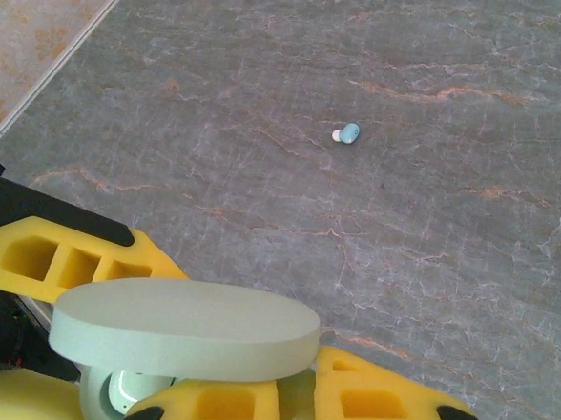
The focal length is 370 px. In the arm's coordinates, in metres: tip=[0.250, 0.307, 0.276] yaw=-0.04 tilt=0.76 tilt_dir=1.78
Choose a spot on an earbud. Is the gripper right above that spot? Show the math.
Earbud: at (129, 388)
Spot straight below the gripper: (299, 365)
Offset right in the picture ~ -0.044 m
Offset up in the picture ~ -0.006 m
Picture right, in the arm's axes = (cos(yaw), sin(yaw)) = (cos(-0.04), sin(-0.04)) = (0.999, -0.040)
Picture up, in the arm's axes = (-sin(yaw), cos(yaw)) = (0.040, 0.999)
Move = offset right * picture right + offset up * picture up = -0.044 * (0.999, -0.040) + (-0.006) * (0.040, 0.999) = (-0.044, -0.004) m
Goal = tip + move = (0.250, 0.307) + (-0.044, -0.004) = (0.206, 0.303) m
Distance to move = sqrt((-0.044)**2 + (-0.004)**2) = 0.044 m
Lined up (within 0.02 m)? 0.044 >= 0.02, so no
